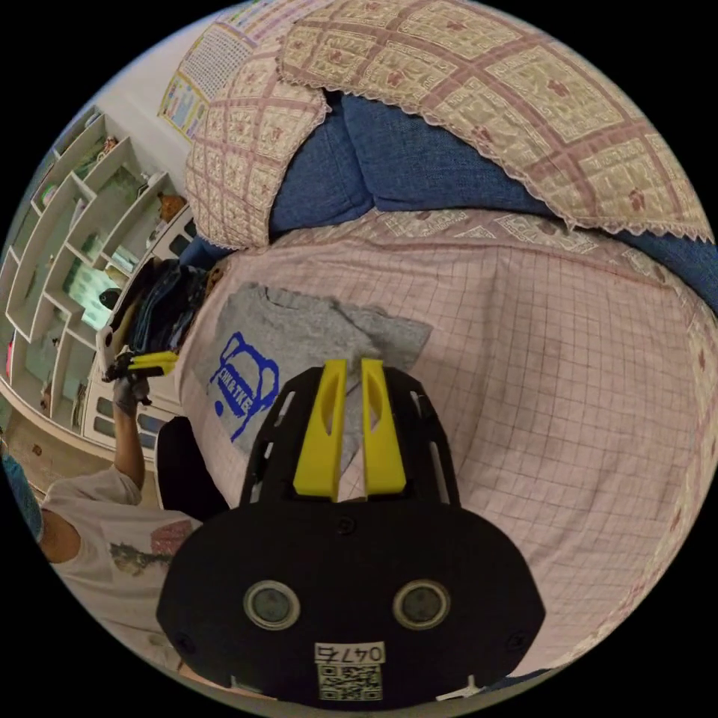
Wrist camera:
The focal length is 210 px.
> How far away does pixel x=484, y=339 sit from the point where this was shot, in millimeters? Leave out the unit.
223
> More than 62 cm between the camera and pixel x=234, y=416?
nope
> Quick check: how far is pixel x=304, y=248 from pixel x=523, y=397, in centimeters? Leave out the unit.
55.8
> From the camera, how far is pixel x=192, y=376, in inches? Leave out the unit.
21.8
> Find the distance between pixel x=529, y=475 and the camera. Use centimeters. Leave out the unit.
15.2
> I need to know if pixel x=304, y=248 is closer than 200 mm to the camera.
nope
